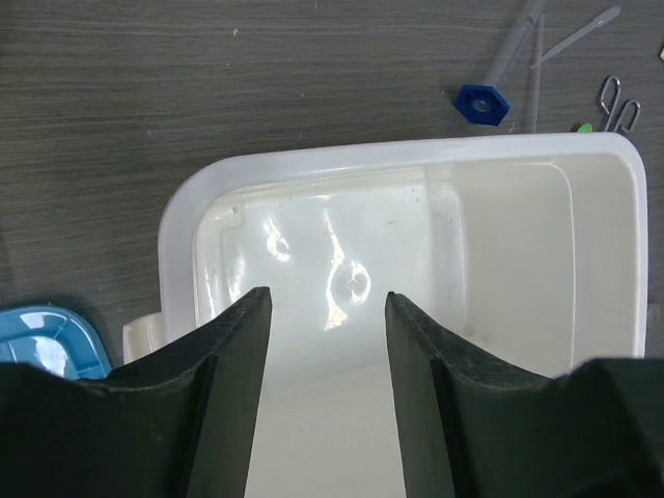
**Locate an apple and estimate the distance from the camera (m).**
no apple visible

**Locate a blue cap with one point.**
<480, 103>

